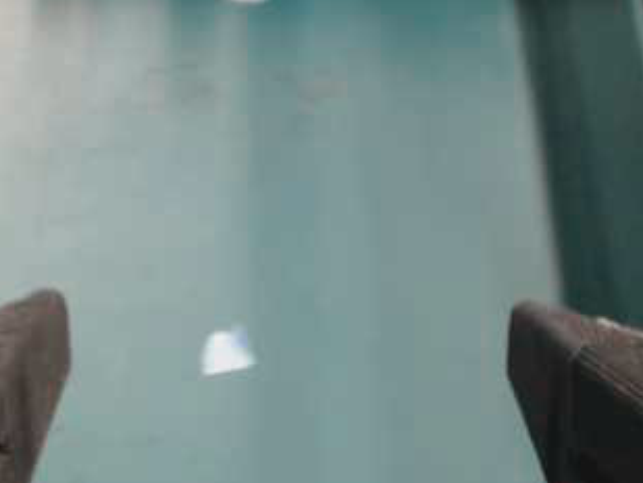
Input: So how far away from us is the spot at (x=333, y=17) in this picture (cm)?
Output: Approximately 35.8 cm
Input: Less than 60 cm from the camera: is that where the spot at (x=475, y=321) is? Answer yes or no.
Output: Yes
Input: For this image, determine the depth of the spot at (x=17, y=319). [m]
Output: Approximately 0.161 m
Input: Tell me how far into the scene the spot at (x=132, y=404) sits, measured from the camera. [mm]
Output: Approximately 275 mm
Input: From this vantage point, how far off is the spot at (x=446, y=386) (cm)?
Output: Approximately 28.2 cm
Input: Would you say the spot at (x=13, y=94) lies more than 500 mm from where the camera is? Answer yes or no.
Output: No
